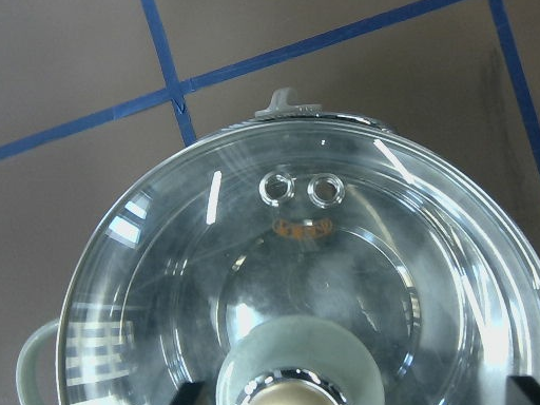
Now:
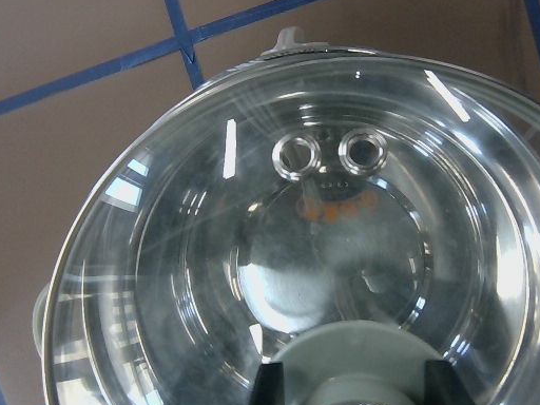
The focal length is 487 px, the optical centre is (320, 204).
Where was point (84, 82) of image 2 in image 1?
[77, 131]
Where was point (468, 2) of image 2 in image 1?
[451, 57]
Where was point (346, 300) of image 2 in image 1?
hidden
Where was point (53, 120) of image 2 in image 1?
[45, 167]
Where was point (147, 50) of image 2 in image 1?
[139, 100]
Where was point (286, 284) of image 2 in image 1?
hidden
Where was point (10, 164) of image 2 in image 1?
[0, 209]
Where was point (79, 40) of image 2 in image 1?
[73, 90]
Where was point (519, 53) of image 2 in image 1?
[501, 106]
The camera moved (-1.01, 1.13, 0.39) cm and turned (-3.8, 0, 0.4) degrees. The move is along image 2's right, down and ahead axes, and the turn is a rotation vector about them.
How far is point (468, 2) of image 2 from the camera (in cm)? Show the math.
In image 1: (451, 57)
Lens distortion: small
Without the rotation = (451, 57) rotated by (3.8, 0, -0.4) degrees = (453, 20)
Parallax in y = 20 - 2 = 18 px
Pixels from centre = 20 - 204 = -184 px
Depth = (focal length · move down - pixels from centre · move ahead) / parallax = (487 · 1.13 - (-184) · 0.39) / 18 = (550.31 - (-71.76)) / 18 = 622.07 / 18 = 34.6 cm
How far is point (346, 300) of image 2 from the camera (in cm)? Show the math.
In image 1: hidden, so can't triangulate
Estimated depth ≈ 28.5 cm
